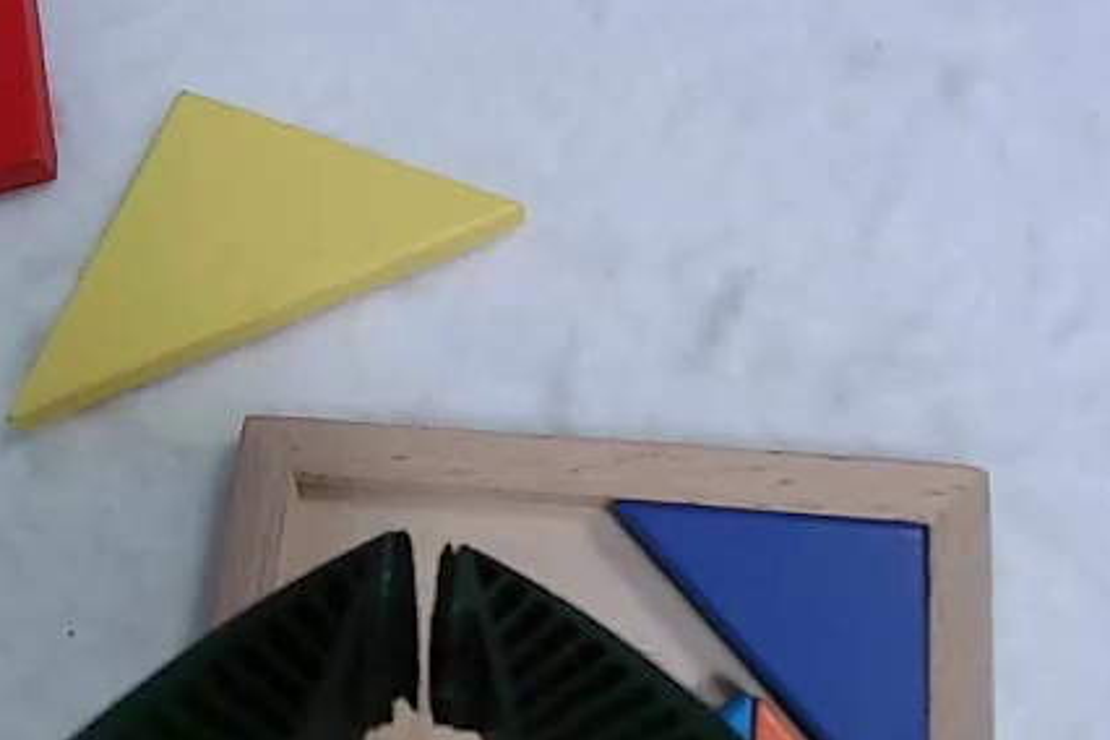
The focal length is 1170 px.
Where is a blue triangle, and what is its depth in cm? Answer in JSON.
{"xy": [806, 611], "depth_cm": 17.9}
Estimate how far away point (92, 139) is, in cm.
22.0
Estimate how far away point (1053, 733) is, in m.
0.177
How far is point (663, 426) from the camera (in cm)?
19.6
